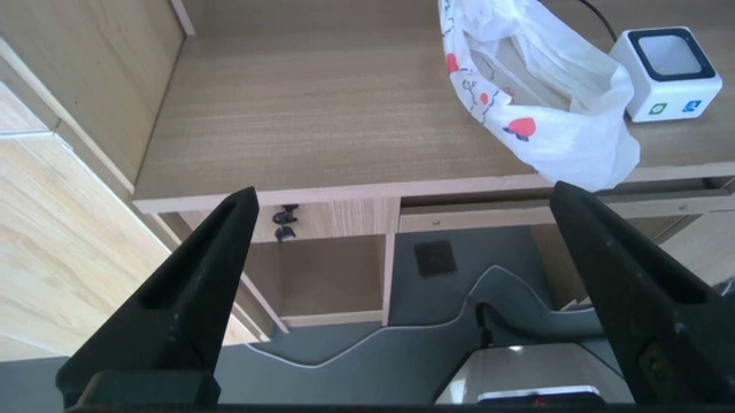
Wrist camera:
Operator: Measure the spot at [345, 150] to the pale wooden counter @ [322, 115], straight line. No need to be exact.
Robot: 7 centimetres
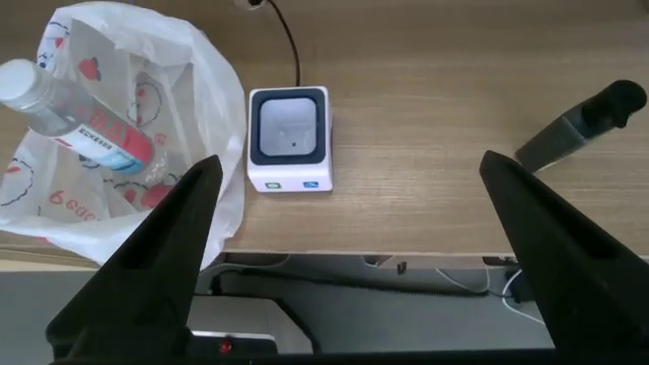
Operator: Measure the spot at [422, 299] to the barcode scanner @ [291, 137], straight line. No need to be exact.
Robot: 85 centimetres
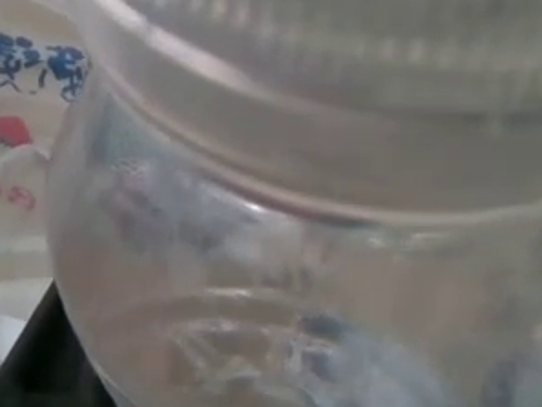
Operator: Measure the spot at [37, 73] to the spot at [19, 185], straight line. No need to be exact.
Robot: 7 centimetres
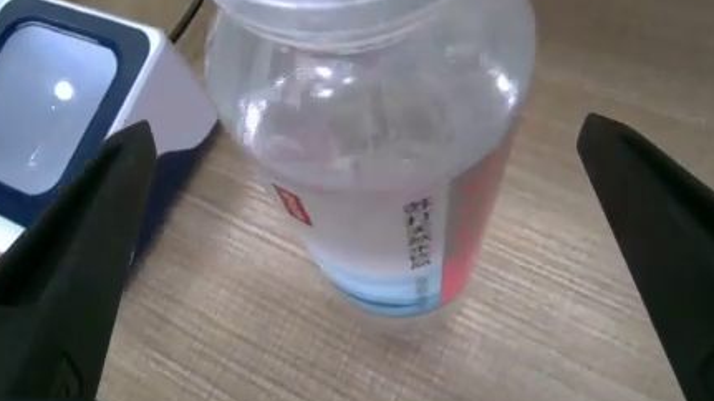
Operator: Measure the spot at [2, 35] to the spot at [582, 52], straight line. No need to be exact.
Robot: 26 centimetres
